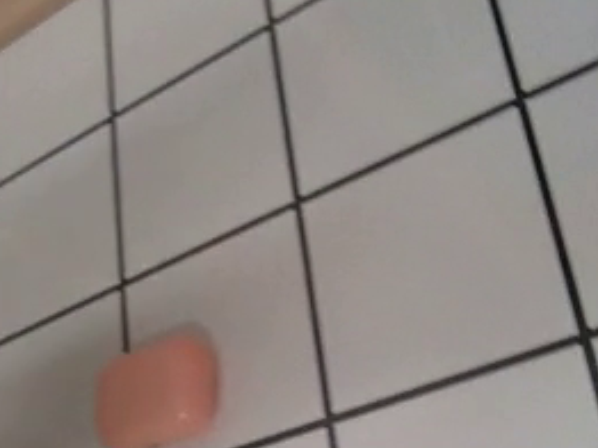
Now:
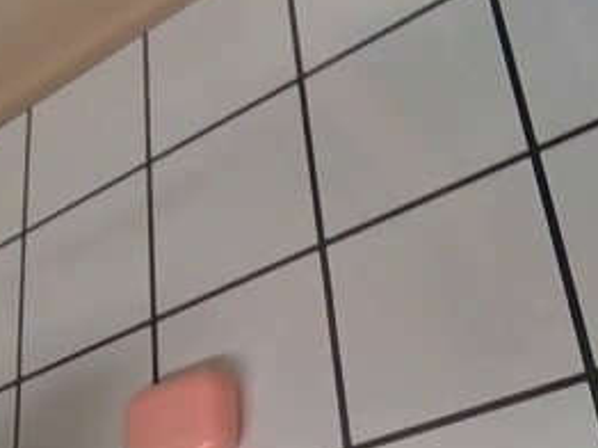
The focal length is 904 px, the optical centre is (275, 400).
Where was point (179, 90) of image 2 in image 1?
[143, 39]
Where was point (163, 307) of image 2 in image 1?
[131, 270]
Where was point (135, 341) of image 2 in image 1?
[104, 307]
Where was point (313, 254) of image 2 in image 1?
[288, 213]
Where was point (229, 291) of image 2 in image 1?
[201, 253]
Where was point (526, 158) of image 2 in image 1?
[512, 107]
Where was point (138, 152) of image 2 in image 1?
[101, 106]
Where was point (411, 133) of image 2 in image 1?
[390, 82]
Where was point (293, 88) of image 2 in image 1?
[263, 35]
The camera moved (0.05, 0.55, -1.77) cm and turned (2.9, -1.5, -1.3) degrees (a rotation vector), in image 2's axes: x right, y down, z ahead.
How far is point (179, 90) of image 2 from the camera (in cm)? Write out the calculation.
Match in image 1: (143, 39)
Lens distortion: small
With the camera's turn undone = (143, 39) rotated by (-2.9, 1.5, 1.3) degrees = (177, 90)
Shift in x = 177 - 179 = -2 px, too small to triangulate
Depth ≈ 50.2 cm
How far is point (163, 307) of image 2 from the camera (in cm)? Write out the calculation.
Match in image 1: (131, 270)
Lens distortion: small
With the camera's turn undone = (131, 270) rotated by (-2.9, 1.5, 1.3) degrees = (158, 314)
Shift in y = 314 - 307 = 7 px, too small to triangulate
Depth ≈ 45.5 cm
